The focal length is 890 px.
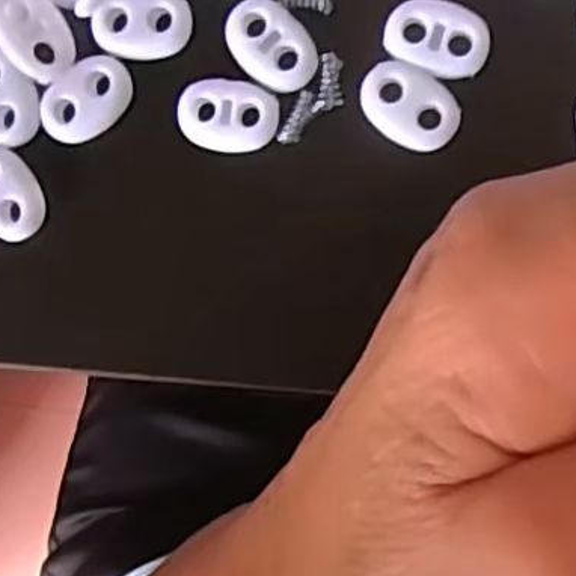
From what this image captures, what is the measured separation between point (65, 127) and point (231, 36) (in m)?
0.044

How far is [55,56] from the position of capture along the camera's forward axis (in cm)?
21.1

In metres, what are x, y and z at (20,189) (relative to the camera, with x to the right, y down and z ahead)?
(-0.062, -0.023, 0.209)

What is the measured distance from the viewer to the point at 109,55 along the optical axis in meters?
0.208

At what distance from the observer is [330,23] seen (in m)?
0.201

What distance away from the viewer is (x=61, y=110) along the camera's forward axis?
0.682ft

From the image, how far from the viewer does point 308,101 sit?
0.201 metres

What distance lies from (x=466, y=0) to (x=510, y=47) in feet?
0.046

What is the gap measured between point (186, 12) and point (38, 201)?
5.5cm

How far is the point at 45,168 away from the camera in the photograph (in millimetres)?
214

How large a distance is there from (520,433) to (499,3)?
124mm

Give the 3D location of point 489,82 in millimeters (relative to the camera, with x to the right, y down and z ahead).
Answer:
(44, -45, 195)

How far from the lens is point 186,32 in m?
0.205

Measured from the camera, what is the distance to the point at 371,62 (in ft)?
0.647

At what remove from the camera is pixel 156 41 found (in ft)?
0.674

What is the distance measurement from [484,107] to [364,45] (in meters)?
0.030

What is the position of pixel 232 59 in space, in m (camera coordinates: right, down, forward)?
(-0.012, -0.051, 0.201)
